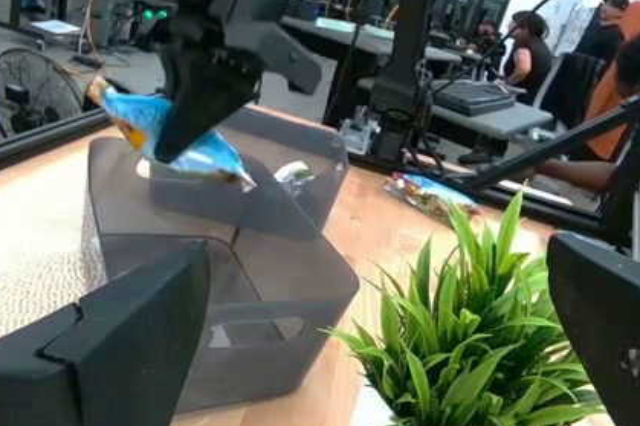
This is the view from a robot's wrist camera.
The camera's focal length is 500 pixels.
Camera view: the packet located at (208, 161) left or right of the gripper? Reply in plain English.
To center on the packet located at (208, 161), the arm must translate left.
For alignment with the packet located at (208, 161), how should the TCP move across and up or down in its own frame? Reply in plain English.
To line the gripper up with the packet located at (208, 161) in its own frame, it should move 9.6 cm to the left and 6.1 cm down.
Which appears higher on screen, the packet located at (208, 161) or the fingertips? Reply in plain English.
In the frame, the packet located at (208, 161) appears higher than the fingertips.
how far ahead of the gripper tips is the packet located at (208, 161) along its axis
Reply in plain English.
In the pointing direction, the distance still to close between the jaws and the packet located at (208, 161) is 23.3 cm.
